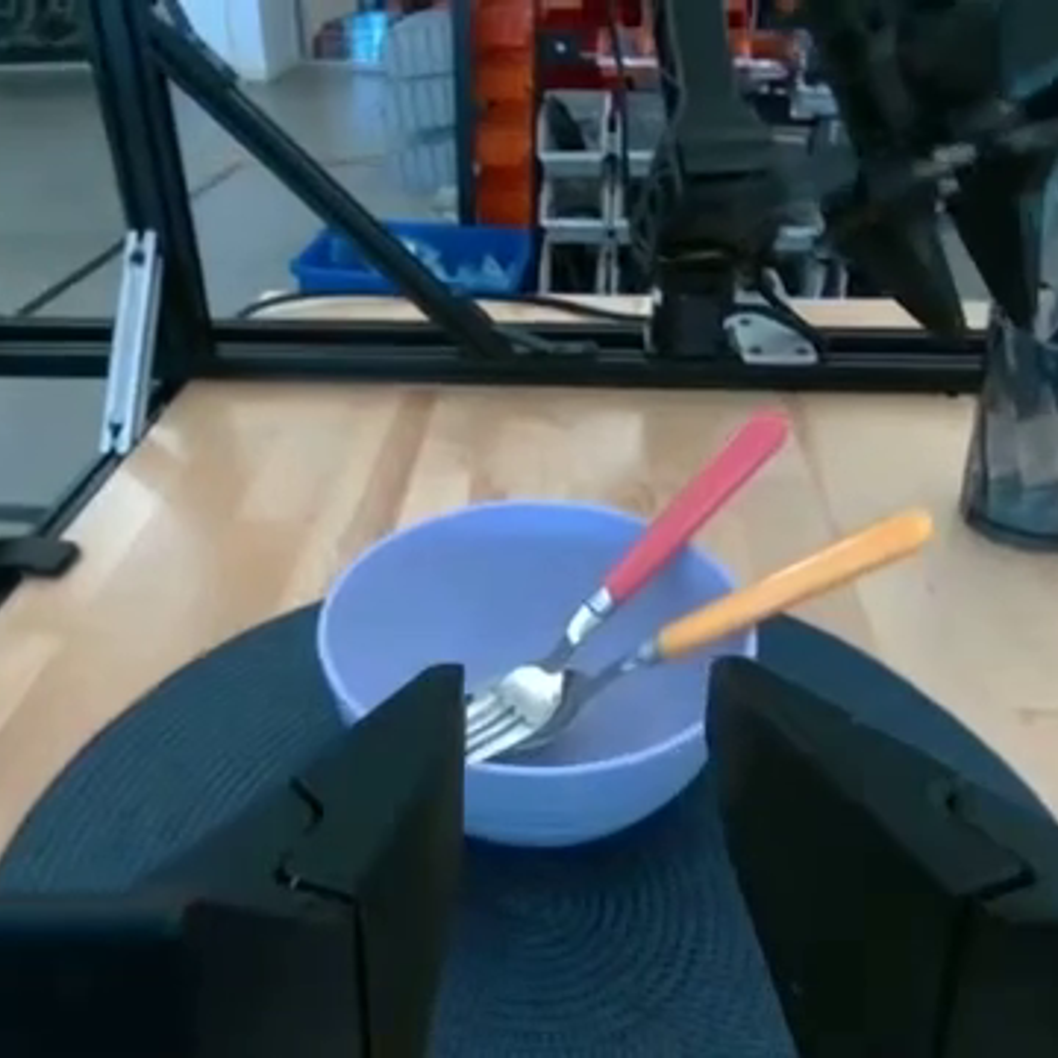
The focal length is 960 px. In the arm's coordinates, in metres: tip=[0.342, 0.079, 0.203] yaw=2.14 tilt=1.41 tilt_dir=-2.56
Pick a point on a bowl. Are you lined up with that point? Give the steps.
Bowl: at (559, 792)
Going straight down, the gripper lands: below the image
Gap right in the image ~ 0.002 m
Gap up in the image ~ 0.116 m
Image right, in the arm's axes = (cos(yaw), sin(yaw)) = (cos(2.14), sin(2.14)) = (-0.539, 0.842)
Image up, in the arm's axes = (-sin(yaw), cos(yaw)) = (-0.842, -0.539)
Move = gap right * image right + gap up * image up = 0.002 * (-0.539, 0.842) + 0.116 * (-0.842, -0.539) = (-0.099, -0.061) m
Goal = tip + move = (0.342, 0.079) + (-0.099, -0.061) = (0.243, 0.018) m
Length of the move = sqrt((-0.099)**2 + (-0.061)**2) = 0.116 m
Lined up (within 0.02 m)? 0.116 >= 0.02, so no
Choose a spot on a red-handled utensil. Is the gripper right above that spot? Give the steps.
Red-handled utensil: at (697, 515)
Going straight down, the gripper lands: below the image
Gap right in the image ~ 0.060 m
Gap up in the image ~ 0.229 m
Image right, in the arm's axes = (cos(yaw), sin(yaw)) = (cos(2.14), sin(2.14)) = (-0.539, 0.842)
Image up, in the arm's axes = (-sin(yaw), cos(yaw)) = (-0.842, -0.539)
Move = gap right * image right + gap up * image up = 0.060 * (-0.539, 0.842) + 0.229 * (-0.842, -0.539) = (-0.225, -0.073) m
Goal = tip + move = (0.342, 0.079) + (-0.225, -0.073) = (0.117, 0.006) m
Length of the move = sqrt((-0.225)**2 + (-0.073)**2) = 0.237 m
Lined up (within 0.02 m)? 0.237 >= 0.02, so no
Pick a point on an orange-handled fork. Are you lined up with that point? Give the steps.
Orange-handled fork: at (792, 577)
Going straight down, the gripper lands: below the image
Gap right in the image ~ 0.083 m
Gap up in the image ~ 0.181 m
Image right, in the arm's axes = (cos(yaw), sin(yaw)) = (cos(2.14), sin(2.14)) = (-0.539, 0.842)
Image up, in the arm's axes = (-sin(yaw), cos(yaw)) = (-0.842, -0.539)
Move = gap right * image right + gap up * image up = 0.083 * (-0.539, 0.842) + 0.181 * (-0.842, -0.539) = (-0.197, -0.028) m
Goal = tip + move = (0.342, 0.079) + (-0.197, -0.028) = (0.145, 0.051) m
Length of the move = sqrt((-0.197)**2 + (-0.028)**2) = 0.199 m
Lined up (within 0.02 m)? 0.199 >= 0.02, so no
